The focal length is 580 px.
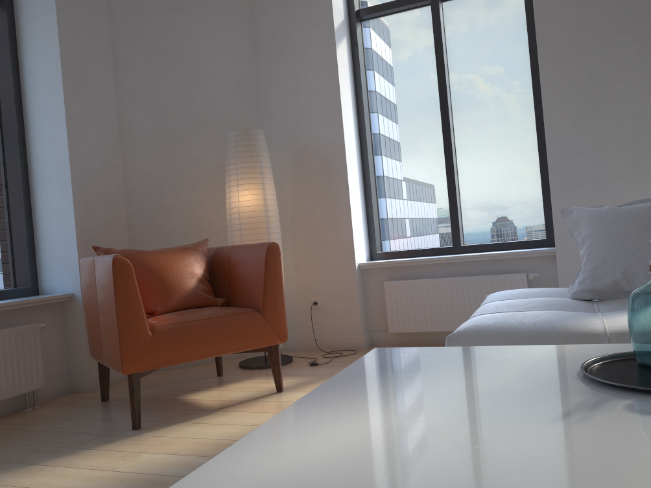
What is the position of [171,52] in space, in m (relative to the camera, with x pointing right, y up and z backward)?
(-1.08, 1.34, -4.03)

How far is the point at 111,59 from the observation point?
12.7 ft

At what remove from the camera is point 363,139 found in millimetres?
4314

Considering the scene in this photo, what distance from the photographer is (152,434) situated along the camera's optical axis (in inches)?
98.5

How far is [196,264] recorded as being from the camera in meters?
3.18

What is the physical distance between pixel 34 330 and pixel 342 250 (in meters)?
1.97

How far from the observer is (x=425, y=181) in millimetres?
4273

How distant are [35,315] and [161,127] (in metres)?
1.49

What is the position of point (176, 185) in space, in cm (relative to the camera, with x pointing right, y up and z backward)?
(-104, 41, -401)

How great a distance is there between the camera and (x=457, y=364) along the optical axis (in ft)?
4.43

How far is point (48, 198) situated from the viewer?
3.53 m

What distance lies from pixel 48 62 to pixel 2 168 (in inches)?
28.2

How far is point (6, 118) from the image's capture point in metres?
3.56

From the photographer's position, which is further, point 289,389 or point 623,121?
point 623,121

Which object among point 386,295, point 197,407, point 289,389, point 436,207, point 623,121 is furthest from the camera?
point 436,207

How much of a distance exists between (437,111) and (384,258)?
115 centimetres

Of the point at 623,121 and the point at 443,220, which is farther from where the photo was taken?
the point at 443,220

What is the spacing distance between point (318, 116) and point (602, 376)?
3229 mm

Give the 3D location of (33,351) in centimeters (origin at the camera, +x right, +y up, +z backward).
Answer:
(-160, -59, -316)

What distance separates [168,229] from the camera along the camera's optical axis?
397 centimetres

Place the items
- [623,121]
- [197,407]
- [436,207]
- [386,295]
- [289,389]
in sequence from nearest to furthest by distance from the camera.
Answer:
[197,407], [289,389], [623,121], [386,295], [436,207]

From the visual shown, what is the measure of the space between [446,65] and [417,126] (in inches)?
18.5

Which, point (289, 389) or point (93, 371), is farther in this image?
point (93, 371)
